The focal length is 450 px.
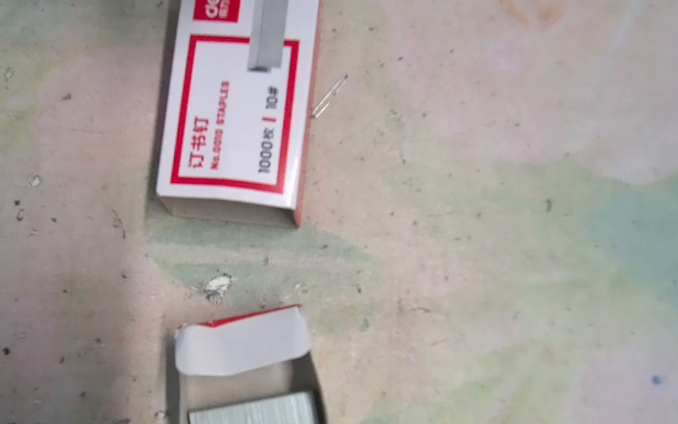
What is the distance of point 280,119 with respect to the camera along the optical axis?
0.328 feet

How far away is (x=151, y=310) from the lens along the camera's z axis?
96mm

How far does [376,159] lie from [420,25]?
0.107ft

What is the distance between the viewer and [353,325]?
0.10 metres

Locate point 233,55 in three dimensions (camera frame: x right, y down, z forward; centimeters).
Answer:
(-2.4, -3.1, 10.3)

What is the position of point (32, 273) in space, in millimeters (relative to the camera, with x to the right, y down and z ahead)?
(-72, 12, 94)

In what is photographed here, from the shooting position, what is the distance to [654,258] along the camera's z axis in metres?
0.12

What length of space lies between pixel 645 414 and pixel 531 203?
48mm

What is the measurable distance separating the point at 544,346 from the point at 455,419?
0.03m

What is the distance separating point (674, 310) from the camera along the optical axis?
0.385 feet

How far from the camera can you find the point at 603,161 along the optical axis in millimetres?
124

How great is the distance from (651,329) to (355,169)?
0.07 m

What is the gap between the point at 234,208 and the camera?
9.8cm

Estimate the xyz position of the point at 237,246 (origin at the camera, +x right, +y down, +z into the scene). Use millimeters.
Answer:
(-24, 8, 104)

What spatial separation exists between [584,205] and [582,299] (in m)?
0.02

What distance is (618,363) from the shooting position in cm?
11.2

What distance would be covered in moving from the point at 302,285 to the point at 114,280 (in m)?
0.04

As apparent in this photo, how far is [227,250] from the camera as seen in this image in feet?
0.34
